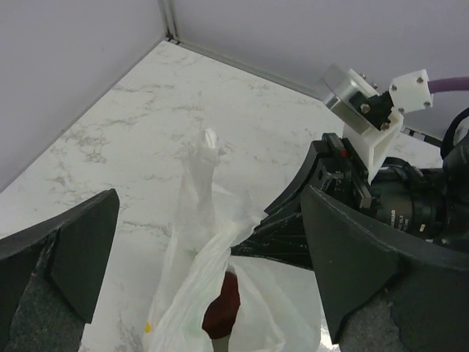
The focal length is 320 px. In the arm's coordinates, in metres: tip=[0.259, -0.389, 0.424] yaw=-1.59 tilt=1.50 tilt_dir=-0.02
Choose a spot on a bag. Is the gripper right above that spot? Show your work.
Bag: at (278, 313)
Going straight down, the gripper lands at: (225, 285)
Gap right in the picture ≈ 0.048 m
Gap up in the picture ≈ -0.015 m
Picture right, in the arm's axes = (cos(yaw), sin(yaw)) = (cos(-1.59), sin(-1.59)) = (-0.019, -1.000)
Picture up, in the arm's axes = (-sin(yaw), cos(yaw)) = (1.000, -0.019)
Move = gap right · picture right + gap up · picture up = 0.048 · (-0.019, -1.000) + (-0.015) · (1.000, -0.019) = (-0.016, -0.048) m
New position = tip + move = (0.259, -0.389) + (-0.016, -0.048) = (0.243, -0.437) m
Length of the move = √((-0.016)² + (-0.048)²) = 0.051 m
Lined up (within 0.02 m)? 0.051 ≥ 0.02, so no
